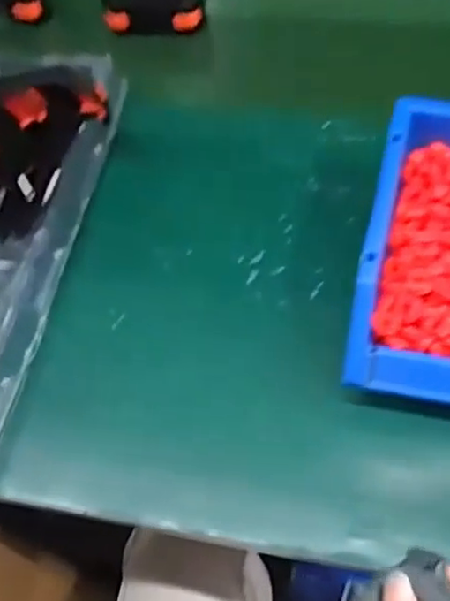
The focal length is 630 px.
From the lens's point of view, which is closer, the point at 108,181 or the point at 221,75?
the point at 108,181

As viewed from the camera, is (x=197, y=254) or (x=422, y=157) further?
(x=197, y=254)

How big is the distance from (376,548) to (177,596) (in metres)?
0.24

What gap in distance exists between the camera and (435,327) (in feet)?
1.14

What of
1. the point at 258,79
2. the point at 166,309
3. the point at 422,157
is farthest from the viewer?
the point at 258,79

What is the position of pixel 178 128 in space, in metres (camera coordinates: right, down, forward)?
(-0.037, -0.139, 0.531)

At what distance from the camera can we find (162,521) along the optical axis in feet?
1.20

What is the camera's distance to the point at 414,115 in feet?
1.30

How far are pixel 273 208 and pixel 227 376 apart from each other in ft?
0.44

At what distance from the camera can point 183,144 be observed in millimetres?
518

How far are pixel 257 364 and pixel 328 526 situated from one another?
0.389 feet

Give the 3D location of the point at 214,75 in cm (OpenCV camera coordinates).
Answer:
(-0.8, -19.5, 57.2)

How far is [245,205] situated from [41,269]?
0.15 metres

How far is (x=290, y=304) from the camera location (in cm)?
43.1

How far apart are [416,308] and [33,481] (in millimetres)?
254

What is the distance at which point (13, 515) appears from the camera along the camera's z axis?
1.811ft

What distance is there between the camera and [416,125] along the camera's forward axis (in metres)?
0.40

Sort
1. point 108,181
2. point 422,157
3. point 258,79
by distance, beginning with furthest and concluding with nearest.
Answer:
1. point 258,79
2. point 108,181
3. point 422,157

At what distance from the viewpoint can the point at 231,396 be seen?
41.6cm

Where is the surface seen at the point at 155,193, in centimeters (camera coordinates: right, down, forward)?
(-5.2, -7.9, 49.0)

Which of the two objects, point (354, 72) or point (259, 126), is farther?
point (354, 72)

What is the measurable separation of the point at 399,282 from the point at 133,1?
0.40 m

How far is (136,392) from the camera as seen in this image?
423 millimetres
